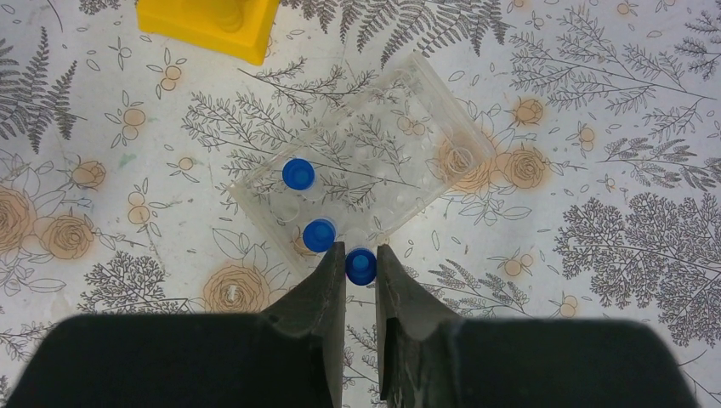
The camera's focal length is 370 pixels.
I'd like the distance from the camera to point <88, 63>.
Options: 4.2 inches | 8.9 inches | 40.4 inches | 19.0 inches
8.9 inches
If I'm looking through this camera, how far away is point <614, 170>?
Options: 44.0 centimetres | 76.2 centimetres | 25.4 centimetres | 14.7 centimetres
25.4 centimetres
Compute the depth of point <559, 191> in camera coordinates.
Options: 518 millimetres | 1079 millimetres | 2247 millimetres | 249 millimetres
249 millimetres
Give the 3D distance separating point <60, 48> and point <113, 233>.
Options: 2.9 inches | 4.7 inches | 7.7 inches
4.7 inches
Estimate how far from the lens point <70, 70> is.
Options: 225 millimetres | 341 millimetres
225 millimetres
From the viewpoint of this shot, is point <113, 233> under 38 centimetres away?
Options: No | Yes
Yes
